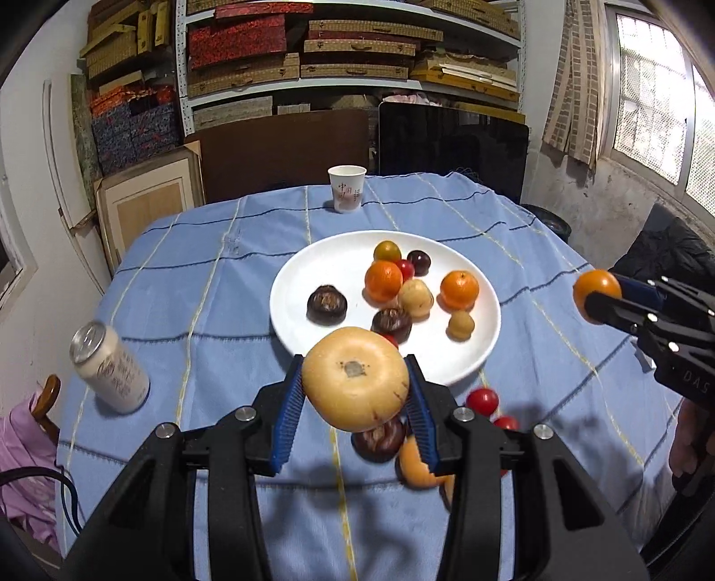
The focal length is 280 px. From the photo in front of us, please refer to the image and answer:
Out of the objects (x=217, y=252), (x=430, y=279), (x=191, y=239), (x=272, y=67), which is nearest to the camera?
(x=430, y=279)

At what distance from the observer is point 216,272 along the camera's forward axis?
378mm

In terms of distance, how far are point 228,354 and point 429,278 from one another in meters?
0.265

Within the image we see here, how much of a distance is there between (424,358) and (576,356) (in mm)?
211

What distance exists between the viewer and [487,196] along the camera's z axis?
58.1 cm

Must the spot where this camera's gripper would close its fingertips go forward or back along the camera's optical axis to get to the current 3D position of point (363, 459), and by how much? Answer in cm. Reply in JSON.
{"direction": "forward", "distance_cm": 6.6}

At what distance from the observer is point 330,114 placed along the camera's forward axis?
1094 millimetres

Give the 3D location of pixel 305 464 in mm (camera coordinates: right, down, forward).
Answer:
(-39, 138, 191)

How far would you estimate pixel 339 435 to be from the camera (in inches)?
8.36

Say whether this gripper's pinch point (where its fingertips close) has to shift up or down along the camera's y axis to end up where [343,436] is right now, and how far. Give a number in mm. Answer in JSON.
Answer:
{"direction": "down", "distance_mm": 86}

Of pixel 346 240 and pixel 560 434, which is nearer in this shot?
pixel 560 434

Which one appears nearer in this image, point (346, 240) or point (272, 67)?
point (346, 240)

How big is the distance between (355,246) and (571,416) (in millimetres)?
354

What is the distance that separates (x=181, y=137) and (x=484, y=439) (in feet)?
5.032

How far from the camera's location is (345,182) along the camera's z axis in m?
0.473

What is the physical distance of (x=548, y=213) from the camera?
1.309 metres

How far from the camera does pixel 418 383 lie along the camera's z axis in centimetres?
9.7

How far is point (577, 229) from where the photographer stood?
46.58 inches

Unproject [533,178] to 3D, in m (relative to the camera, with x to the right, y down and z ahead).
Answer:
(1.182, -0.764, 1.405)

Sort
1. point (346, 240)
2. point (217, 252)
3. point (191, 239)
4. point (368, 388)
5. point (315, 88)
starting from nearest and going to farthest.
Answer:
1. point (368, 388)
2. point (346, 240)
3. point (217, 252)
4. point (191, 239)
5. point (315, 88)

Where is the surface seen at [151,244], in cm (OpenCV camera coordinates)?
(-41.3, -10.3, 44.6)

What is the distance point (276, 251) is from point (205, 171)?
3.311 feet

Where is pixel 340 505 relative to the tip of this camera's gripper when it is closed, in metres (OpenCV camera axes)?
(-0.009, 0.127, 0.035)

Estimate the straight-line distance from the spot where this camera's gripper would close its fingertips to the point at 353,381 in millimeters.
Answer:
36

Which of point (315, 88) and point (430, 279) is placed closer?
point (430, 279)

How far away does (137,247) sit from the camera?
0.438 metres

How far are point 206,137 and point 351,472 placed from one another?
1.374 meters
